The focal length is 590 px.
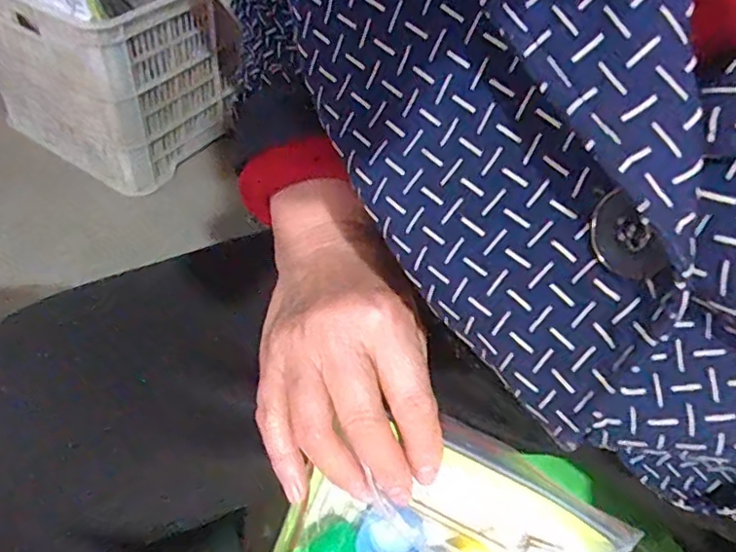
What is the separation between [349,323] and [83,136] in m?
0.940

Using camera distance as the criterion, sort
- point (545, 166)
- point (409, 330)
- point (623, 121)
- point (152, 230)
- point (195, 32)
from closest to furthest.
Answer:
point (623, 121), point (545, 166), point (409, 330), point (195, 32), point (152, 230)

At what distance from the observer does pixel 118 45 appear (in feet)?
2.774

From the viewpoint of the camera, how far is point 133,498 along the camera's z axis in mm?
320

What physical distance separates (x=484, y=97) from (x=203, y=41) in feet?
3.077

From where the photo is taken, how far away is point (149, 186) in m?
1.036

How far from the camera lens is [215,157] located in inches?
44.79

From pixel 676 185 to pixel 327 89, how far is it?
123 mm

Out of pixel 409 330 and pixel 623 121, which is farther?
pixel 409 330

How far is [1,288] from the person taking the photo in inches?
34.48

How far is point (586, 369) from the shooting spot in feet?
0.602

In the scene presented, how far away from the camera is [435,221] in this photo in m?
0.201

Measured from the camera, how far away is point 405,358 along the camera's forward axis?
258 mm

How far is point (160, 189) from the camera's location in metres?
1.055

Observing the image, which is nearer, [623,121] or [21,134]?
[623,121]

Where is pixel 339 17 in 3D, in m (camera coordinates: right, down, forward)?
(-0.010, -0.090, 0.208)

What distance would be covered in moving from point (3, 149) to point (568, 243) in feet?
3.964

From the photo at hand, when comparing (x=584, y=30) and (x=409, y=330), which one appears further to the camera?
(x=409, y=330)

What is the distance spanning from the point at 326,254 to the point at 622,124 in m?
0.171

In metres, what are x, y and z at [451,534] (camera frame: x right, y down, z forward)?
(0.041, 0.127, 0.290)

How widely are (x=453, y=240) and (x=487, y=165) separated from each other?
1.05 inches

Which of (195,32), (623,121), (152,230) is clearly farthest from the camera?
(152,230)

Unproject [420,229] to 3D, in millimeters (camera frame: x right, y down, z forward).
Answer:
(18, -16, 204)
